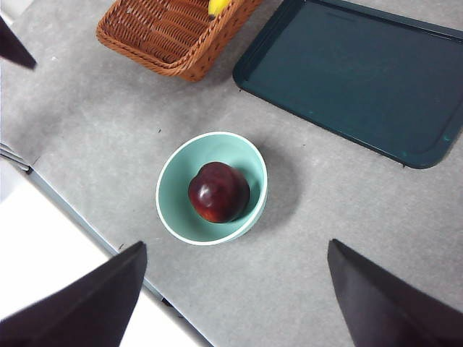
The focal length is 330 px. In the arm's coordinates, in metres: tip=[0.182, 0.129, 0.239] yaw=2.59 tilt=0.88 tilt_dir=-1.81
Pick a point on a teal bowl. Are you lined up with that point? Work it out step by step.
Teal bowl: pixel (174, 217)
Spot straight below the gripper: (317, 301)
Gap right in the image ~ -0.124 m
Gap up in the image ~ 0.075 m
Image right, in the arm's axes = (cos(yaw), sin(yaw)) = (cos(2.59), sin(2.59)) = (-0.852, 0.524)
Image up, in the arm's axes = (-sin(yaw), cos(yaw)) = (-0.524, -0.852)
Move = gap right * image right + gap up * image up = -0.124 * (-0.852, 0.524) + 0.075 * (-0.524, -0.852) = (0.066, -0.129) m
New position = tip + move = (0.182, 0.129) + (0.066, -0.129) = (0.248, 0.000) m
Length of the move = sqrt(0.066**2 + (-0.129)**2) = 0.145 m
Lined up (within 0.02 m)? 0.145 >= 0.02, so no
